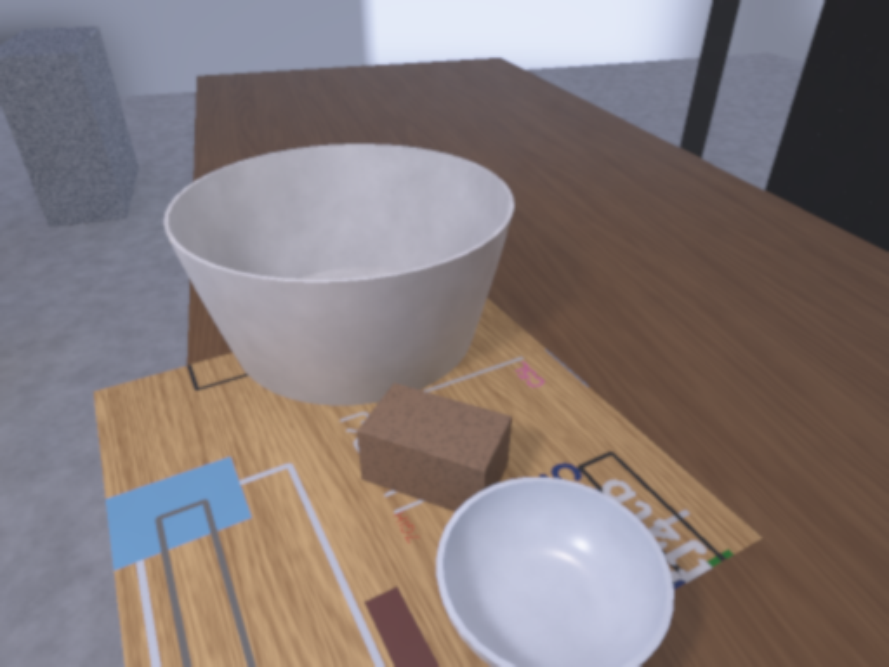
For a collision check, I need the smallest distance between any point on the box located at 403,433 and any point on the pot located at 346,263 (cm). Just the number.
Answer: 2.2
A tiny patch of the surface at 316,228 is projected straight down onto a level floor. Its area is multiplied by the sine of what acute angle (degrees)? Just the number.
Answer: 13
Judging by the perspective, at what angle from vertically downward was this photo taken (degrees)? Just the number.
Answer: 55
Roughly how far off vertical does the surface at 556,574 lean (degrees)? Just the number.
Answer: 90
